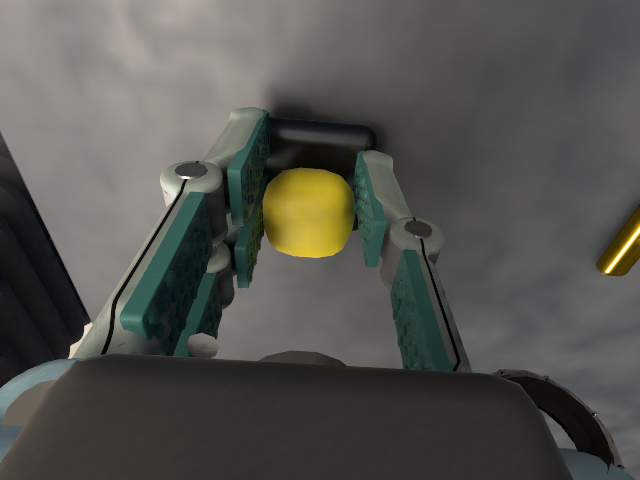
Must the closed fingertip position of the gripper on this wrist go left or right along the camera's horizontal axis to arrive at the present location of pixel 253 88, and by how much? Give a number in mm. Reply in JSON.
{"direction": "left", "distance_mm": 23}

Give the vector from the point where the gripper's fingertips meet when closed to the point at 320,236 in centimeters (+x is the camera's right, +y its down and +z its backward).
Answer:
(0.3, 1.6, 0.6)

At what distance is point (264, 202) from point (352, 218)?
0.104 ft

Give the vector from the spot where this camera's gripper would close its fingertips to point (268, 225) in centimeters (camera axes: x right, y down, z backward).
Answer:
(-1.5, 1.3, 0.3)

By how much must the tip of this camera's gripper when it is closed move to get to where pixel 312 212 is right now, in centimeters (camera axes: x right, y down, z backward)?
(0.1, 0.9, 1.1)

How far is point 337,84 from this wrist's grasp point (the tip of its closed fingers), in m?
0.046

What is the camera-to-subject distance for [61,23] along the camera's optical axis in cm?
13.4

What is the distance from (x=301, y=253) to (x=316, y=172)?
0.029 m

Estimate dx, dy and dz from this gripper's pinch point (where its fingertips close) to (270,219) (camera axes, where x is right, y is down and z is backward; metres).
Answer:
(-0.014, 0.011, 0.005)

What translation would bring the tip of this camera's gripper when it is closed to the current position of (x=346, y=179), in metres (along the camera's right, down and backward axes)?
(0.014, -0.007, -0.018)

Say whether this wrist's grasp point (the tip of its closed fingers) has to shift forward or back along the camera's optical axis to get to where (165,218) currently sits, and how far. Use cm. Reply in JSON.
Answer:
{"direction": "back", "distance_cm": 5.6}

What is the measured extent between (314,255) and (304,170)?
31 mm

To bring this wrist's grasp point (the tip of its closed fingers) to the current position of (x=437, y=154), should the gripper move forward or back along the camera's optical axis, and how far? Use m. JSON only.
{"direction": "forward", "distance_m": 0.029}

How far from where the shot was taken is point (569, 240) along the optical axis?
0.615ft

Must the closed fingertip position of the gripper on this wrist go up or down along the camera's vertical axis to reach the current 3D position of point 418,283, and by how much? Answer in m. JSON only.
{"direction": "down", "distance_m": 0.028}

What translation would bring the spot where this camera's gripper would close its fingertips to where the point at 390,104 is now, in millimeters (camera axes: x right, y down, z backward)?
(32, -37, -16)

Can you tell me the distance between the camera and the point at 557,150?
0.158 m

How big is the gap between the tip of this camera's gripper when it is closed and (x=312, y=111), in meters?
0.040

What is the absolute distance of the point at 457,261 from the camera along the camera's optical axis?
19.9cm

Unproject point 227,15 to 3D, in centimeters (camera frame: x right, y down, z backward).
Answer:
(-3.3, -8.0, -13.0)
